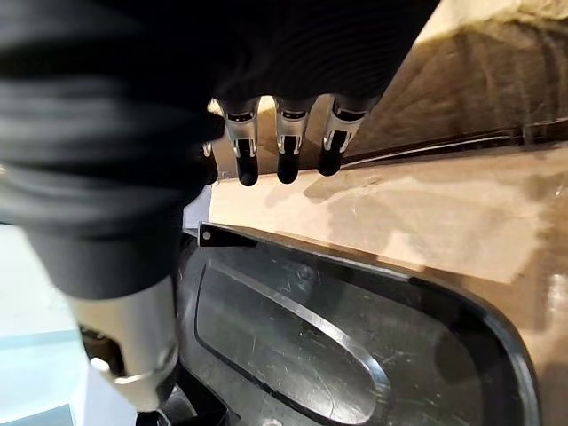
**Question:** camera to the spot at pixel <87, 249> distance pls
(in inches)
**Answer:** roughly 2.6 in

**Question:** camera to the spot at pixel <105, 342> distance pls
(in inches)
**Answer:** roughly 3.3 in

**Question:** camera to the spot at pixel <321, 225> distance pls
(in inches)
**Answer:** roughly 12.3 in

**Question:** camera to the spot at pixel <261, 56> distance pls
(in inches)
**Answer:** roughly 2.8 in

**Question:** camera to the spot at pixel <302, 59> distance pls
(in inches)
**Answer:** roughly 3.1 in

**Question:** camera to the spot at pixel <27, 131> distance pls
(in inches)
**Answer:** roughly 2.1 in

